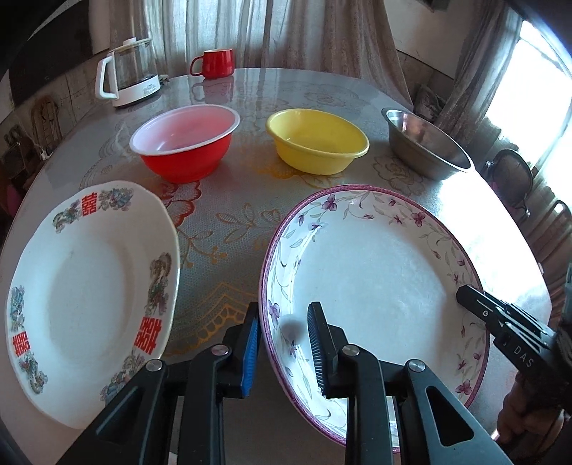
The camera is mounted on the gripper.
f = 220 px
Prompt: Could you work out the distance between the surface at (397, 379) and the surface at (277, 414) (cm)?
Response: 8.5 cm

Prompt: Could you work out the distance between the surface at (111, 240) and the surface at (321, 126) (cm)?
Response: 26.8 cm

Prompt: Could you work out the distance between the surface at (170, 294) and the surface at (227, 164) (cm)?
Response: 16.7 cm

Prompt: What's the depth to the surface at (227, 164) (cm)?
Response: 22.6 cm

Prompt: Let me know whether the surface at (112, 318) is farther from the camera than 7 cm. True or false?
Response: True

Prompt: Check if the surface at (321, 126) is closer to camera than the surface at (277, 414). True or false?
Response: False

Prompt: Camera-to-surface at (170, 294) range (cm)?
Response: 10.8 cm

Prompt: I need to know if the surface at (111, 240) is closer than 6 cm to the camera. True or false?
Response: False

